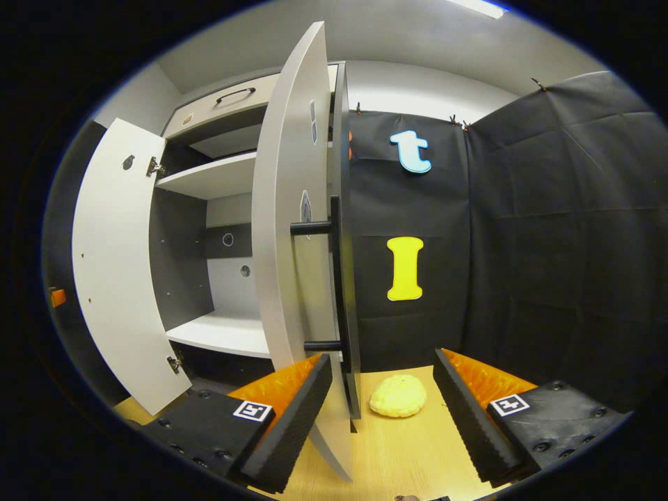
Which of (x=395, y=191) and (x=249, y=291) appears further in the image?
(x=395, y=191)

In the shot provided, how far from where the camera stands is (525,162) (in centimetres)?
57.4

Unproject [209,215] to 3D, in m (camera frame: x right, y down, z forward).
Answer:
(-0.420, -0.132, 0.649)

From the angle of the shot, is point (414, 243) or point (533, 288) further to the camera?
point (414, 243)

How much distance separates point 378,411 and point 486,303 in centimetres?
72.3

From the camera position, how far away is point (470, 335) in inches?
35.45

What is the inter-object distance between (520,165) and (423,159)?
496 millimetres

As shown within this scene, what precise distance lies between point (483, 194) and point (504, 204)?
160 millimetres

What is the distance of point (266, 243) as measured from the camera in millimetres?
118

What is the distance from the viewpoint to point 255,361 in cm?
67.9

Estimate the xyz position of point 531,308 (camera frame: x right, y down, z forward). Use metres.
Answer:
(0.721, 0.249, 0.553)

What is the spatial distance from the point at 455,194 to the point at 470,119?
2.196 feet

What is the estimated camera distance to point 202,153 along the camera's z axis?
603 millimetres

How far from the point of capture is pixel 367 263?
101.6 centimetres

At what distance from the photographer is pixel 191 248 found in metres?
0.603

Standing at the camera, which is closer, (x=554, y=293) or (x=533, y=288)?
(x=554, y=293)

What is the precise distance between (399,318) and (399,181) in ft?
2.513

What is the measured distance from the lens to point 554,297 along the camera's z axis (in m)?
0.450

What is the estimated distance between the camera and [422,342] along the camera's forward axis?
999 mm

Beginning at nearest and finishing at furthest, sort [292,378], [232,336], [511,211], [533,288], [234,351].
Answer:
[292,378]
[234,351]
[232,336]
[533,288]
[511,211]

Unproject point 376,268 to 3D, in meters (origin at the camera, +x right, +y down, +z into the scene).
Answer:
(0.198, 0.098, 1.014)

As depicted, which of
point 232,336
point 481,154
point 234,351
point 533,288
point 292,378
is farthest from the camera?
point 481,154

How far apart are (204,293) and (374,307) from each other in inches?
29.68
